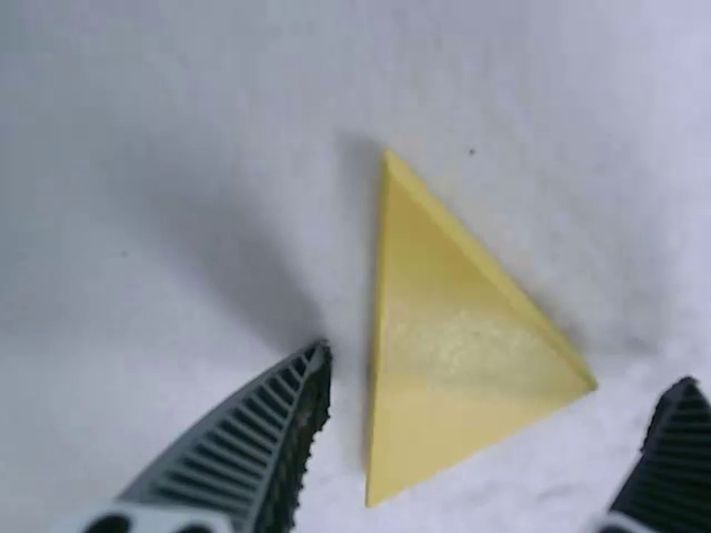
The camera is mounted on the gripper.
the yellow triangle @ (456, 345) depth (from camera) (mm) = 113
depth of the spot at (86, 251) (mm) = 104
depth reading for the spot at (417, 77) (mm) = 84
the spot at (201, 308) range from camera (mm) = 110
